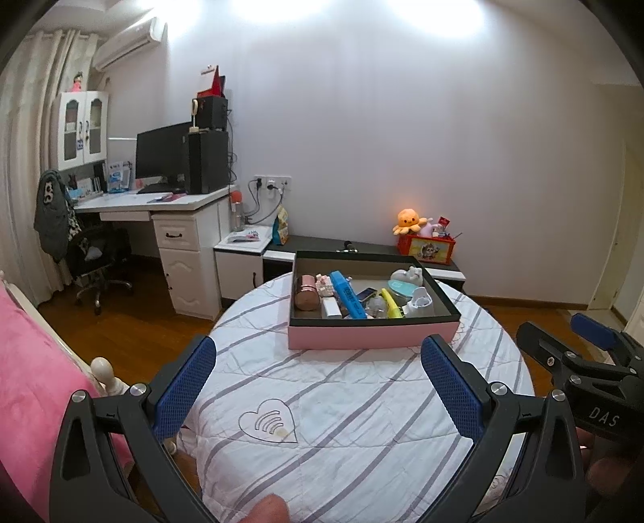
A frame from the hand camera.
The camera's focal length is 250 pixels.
the round worktop at (362, 443) camera range - 22 cm
the spot at pixel (428, 91) distance to camera - 113 cm
distance camera to the spot at pixel (170, 192) - 130 cm
the pink box at (372, 336) z-depth - 35 cm
depth offset the spot at pixel (166, 302) relative to the spot at pixel (415, 136) - 22 cm
